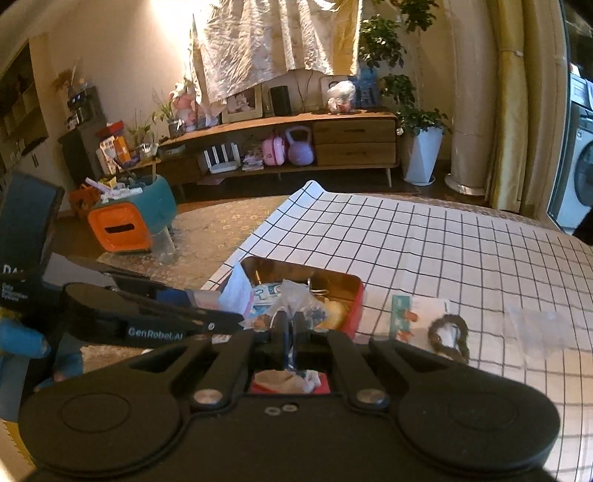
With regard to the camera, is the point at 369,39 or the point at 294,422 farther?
the point at 369,39

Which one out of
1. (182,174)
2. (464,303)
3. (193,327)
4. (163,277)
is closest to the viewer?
(193,327)

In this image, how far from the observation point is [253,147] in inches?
71.42

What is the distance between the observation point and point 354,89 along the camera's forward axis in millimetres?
1472

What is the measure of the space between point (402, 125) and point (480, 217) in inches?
45.07

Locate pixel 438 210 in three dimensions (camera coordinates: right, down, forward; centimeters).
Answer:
(33.5, -9.8, 56.0)

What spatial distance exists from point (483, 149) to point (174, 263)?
1713 millimetres

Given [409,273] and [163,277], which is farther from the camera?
[163,277]

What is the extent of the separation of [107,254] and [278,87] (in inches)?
62.96

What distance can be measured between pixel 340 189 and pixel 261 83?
3.094ft

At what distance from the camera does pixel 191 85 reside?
5.499 feet

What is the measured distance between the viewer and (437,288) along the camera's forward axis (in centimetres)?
38.7

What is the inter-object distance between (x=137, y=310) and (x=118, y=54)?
272.2cm

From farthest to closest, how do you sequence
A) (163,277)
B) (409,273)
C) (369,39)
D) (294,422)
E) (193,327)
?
1. (369,39)
2. (163,277)
3. (409,273)
4. (193,327)
5. (294,422)

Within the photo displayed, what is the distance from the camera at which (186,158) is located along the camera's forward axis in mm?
1861

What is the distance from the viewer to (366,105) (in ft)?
5.367

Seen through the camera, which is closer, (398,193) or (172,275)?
(172,275)

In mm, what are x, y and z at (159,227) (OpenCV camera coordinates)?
(-272, -54, 525)

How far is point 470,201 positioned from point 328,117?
1.027 m

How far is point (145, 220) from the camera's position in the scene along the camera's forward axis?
0.529 meters

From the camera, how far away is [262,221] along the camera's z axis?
0.625 meters

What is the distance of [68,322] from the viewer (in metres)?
0.116

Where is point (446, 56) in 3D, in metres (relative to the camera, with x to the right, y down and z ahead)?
(0.979, -1.236, 1.204)
